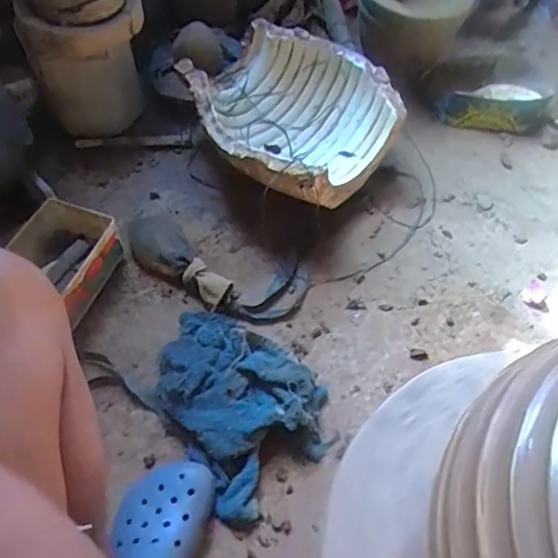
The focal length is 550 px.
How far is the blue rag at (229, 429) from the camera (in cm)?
77.5
